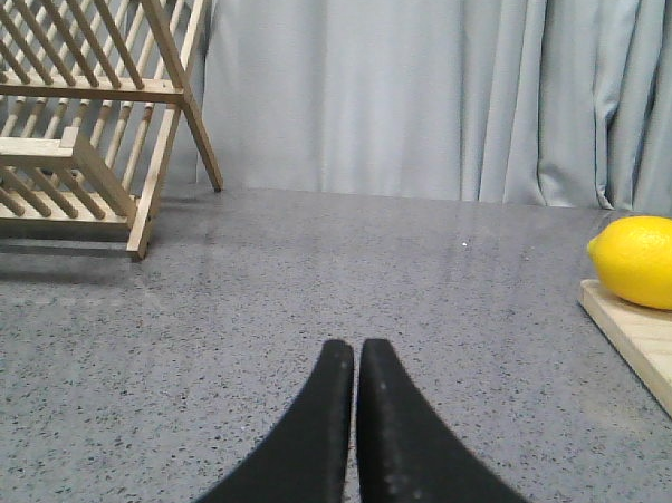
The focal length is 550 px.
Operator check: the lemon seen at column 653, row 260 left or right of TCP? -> right
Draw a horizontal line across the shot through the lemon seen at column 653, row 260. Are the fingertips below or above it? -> below
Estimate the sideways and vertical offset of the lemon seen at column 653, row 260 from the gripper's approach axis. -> right: 19.9 cm, then down: 8.1 cm
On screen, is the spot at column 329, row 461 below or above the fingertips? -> below
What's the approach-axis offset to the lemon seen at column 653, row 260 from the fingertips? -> 23.5 cm
